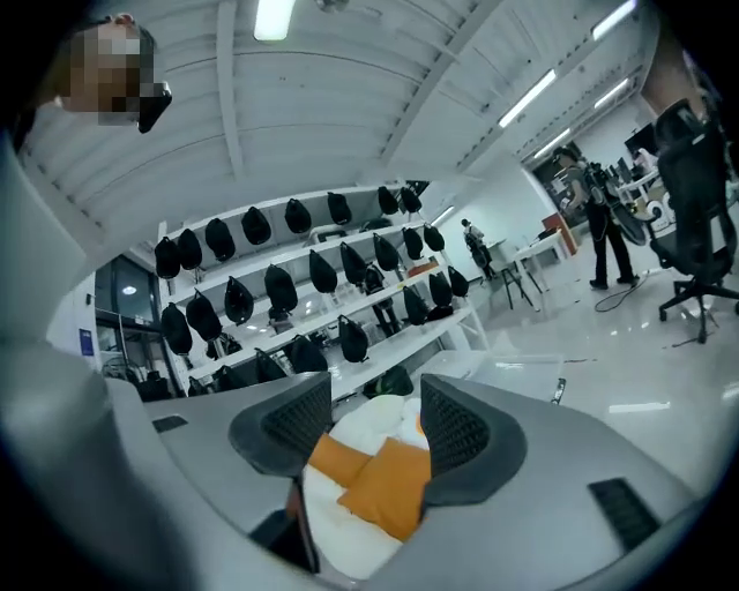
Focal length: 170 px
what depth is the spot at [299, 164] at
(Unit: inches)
71.4 in

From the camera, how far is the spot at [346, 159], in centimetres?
205.5 cm

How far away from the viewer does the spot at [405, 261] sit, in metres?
1.954 m

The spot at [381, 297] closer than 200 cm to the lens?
yep

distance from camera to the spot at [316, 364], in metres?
0.789 m

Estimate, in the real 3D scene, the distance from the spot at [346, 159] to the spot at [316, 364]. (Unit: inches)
98.0 in

